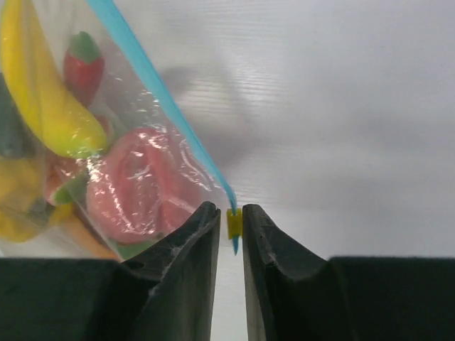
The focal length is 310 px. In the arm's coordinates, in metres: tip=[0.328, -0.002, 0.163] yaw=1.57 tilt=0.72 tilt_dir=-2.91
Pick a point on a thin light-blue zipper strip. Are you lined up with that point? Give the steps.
Thin light-blue zipper strip: pixel (138, 60)
Going straight down, the gripper lands at: (262, 162)
Gap right in the image ≈ -0.117 m
Gap up in the image ≈ 0.094 m
Image right, in the arm's axes = (cos(yaw), sin(yaw)) = (cos(1.57), sin(1.57)) = (0.001, 1.000)
Image up, in the arm's axes = (-sin(yaw), cos(yaw)) = (-1.000, 0.001)
Move = gap right * image right + gap up * image up = -0.117 * (0.001, 1.000) + 0.094 * (-1.000, 0.001) = (-0.094, -0.117) m
Target = tip + move = (0.328, -0.002) + (-0.094, -0.117) = (0.234, -0.119) m
Distance to move = sqrt((-0.094)^2 + (-0.117)^2) = 0.150 m
Lined up (within 0.02 m)? 0.150 >= 0.02, so no
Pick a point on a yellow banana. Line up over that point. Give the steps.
Yellow banana: pixel (62, 123)
Going straight down, the gripper lands at: (262, 162)
Gap right in the image ≈ -0.138 m
Gap up in the image ≈ 0.037 m
Image right, in the arm's axes = (cos(yaw), sin(yaw)) = (cos(1.57), sin(1.57)) = (0.001, 1.000)
Image up, in the arm's axes = (-sin(yaw), cos(yaw)) = (-1.000, 0.001)
Move = gap right * image right + gap up * image up = -0.138 * (0.001, 1.000) + 0.037 * (-1.000, 0.001) = (-0.037, -0.138) m
Target = tip + move = (0.328, -0.002) + (-0.037, -0.138) = (0.291, -0.140) m
Distance to move = sqrt((-0.037)^2 + (-0.138)^2) = 0.143 m
Lined up before the move (within 0.02 m)? 0.143 >= 0.02, so no
